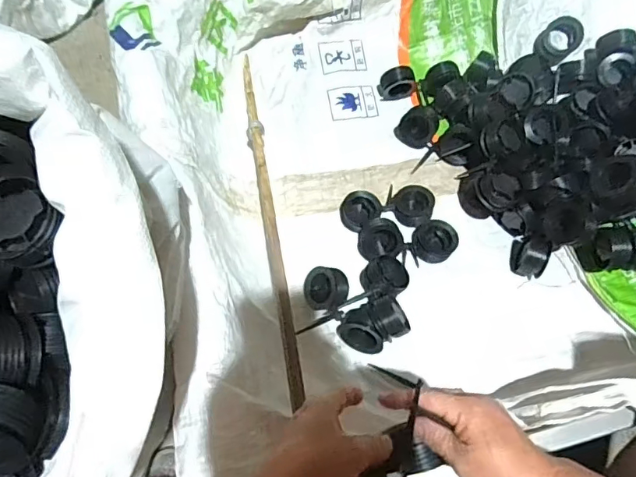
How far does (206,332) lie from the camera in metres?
0.49

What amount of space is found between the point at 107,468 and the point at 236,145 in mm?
575

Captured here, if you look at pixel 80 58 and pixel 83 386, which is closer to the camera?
pixel 83 386

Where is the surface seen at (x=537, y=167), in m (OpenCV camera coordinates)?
(0.322, -0.105, 0.706)

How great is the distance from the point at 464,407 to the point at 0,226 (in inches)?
14.16

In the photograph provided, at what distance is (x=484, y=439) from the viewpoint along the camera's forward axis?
0.36 m

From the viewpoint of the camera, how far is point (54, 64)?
0.944ft

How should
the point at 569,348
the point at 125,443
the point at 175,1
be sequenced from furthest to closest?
the point at 175,1, the point at 569,348, the point at 125,443

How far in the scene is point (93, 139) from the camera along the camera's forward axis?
288 millimetres

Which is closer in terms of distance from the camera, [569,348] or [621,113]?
[569,348]

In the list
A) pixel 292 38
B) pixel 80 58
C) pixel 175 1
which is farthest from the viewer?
pixel 80 58

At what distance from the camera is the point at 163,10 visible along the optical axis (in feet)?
2.29

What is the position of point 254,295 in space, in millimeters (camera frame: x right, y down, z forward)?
(-83, 75, 626)

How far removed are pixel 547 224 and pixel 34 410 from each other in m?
0.64

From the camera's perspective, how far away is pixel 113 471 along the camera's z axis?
273 millimetres

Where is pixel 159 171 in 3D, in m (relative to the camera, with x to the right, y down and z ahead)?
(-0.155, -0.065, 0.471)

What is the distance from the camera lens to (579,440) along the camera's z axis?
48.3 centimetres

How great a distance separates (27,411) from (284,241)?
17.33 inches

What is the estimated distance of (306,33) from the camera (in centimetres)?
85.8

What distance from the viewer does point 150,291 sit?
300 mm

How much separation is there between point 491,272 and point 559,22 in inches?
16.78

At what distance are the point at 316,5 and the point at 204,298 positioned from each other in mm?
560

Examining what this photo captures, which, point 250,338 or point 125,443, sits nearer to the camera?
point 125,443
